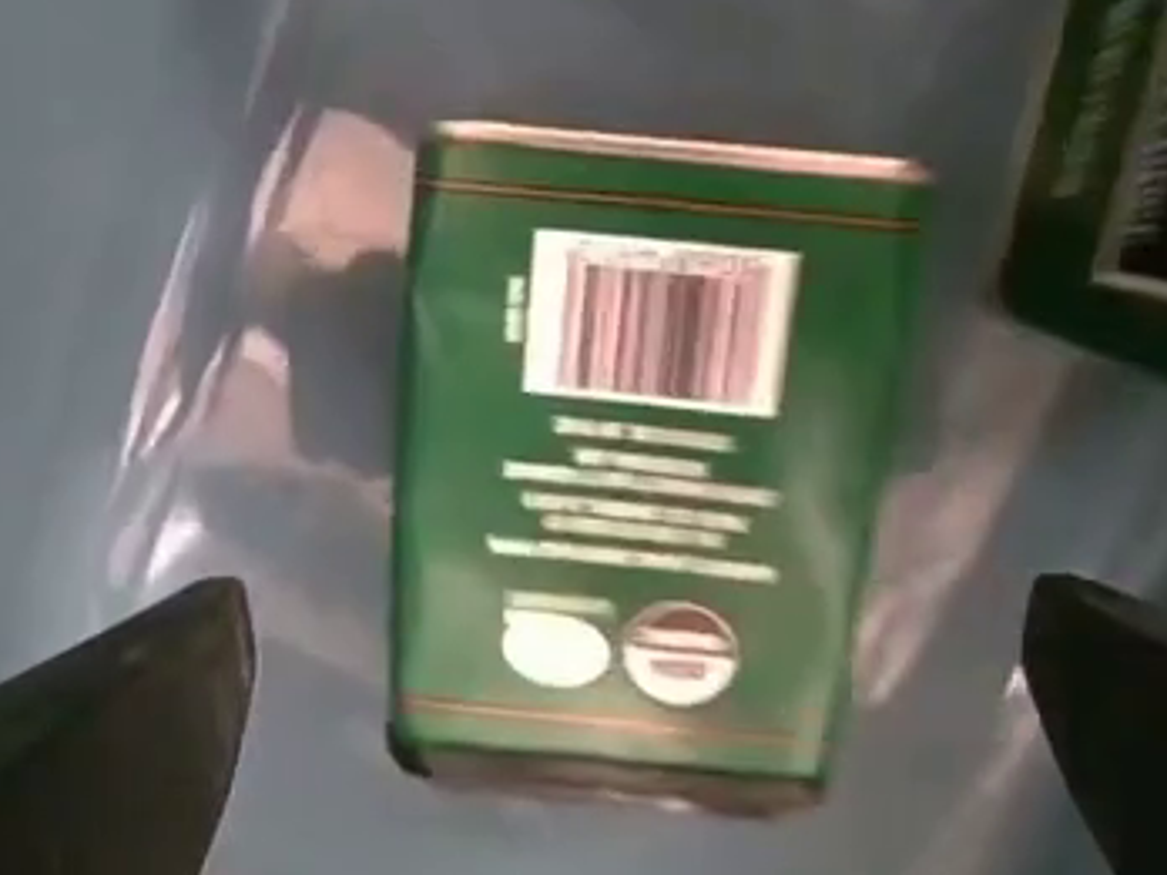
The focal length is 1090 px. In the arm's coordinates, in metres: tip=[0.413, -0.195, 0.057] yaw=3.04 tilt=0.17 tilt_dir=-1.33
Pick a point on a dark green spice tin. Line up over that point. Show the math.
Dark green spice tin: pixel (658, 279)
Going straight down, the gripper lands at: (637, 545)
Gap right in the image ≈ 0.002 m
Gap up in the image ≈ 0.032 m
Image right, in the arm's axes = (cos(yaw), sin(yaw)) = (cos(3.04), sin(3.04)) = (-0.995, 0.101)
Image up, in the arm's axes = (-sin(yaw), cos(yaw)) = (-0.101, -0.995)
Move = gap right · image right + gap up · image up = 0.002 · (-0.995, 0.101) + 0.032 · (-0.101, -0.995) = (-0.005, -0.032) m
New position = tip + move = (0.413, -0.195) + (-0.005, -0.032) = (0.408, -0.227) m
Distance to move = √((-0.005)² + (-0.032)²) = 0.032 m
Already lined up (within 0.02 m)? 0.032 ≥ 0.02, so no
